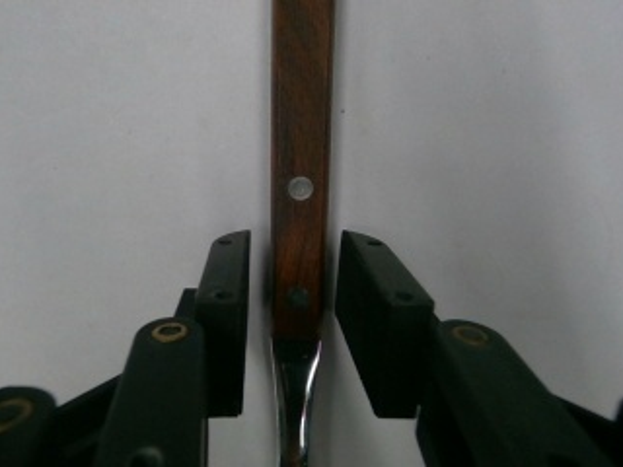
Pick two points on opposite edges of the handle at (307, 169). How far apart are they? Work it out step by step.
Physical size ≈ 1.1 cm
Endpoints: (273, 169), (327, 170)
Apparent size = √((327 - 273)² + (170 - 169)²) = 54 px
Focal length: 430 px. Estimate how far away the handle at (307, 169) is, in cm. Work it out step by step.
Depth = focal length · physical size / apparent size = 430 · 1.1 / 54 = 8.8 cm
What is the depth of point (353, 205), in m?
0.11
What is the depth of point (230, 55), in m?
0.11
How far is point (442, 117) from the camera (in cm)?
10.9
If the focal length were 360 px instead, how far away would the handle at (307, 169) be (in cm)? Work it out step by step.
Depth = focal length · physical size / apparent size = 360 · 1.1 / 54 = 7.3 cm
